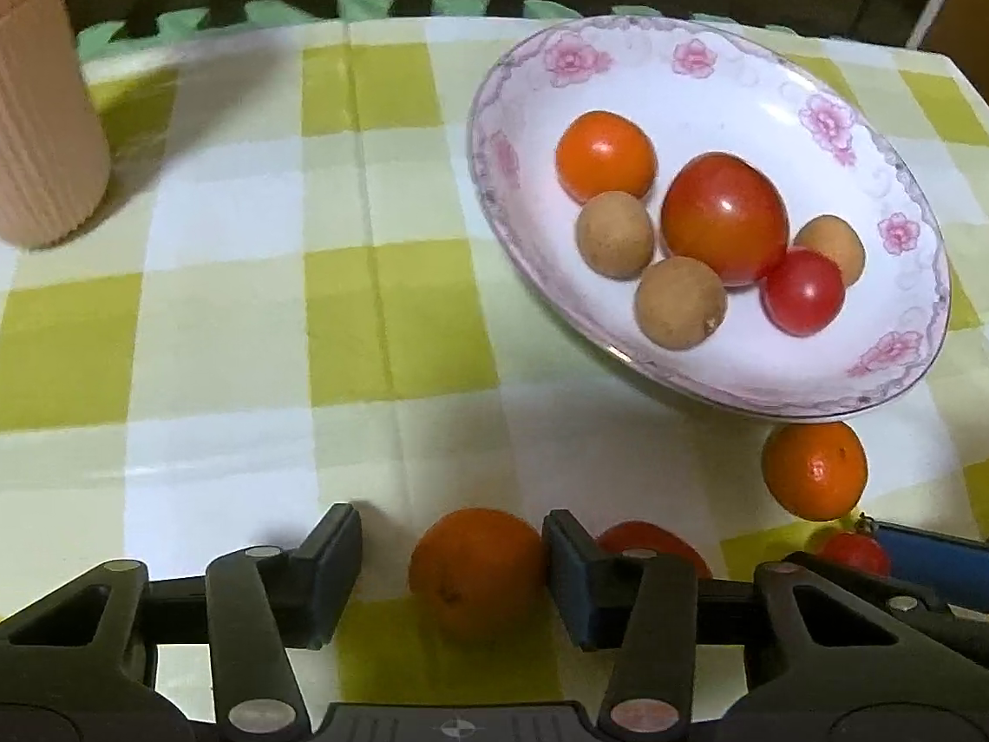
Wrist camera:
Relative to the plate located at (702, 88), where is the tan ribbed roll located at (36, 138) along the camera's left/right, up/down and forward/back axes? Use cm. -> left by 23.7, down by 5.0, back by 8.5
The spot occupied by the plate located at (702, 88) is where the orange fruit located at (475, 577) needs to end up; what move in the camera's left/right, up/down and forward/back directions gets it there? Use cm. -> right by 10.1, up by 16.9, forward by 10.6
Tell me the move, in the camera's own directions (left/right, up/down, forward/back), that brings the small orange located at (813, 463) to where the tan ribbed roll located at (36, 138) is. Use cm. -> left by 23.5, up by 10.0, back by 0.5
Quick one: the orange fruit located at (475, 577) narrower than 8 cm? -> yes
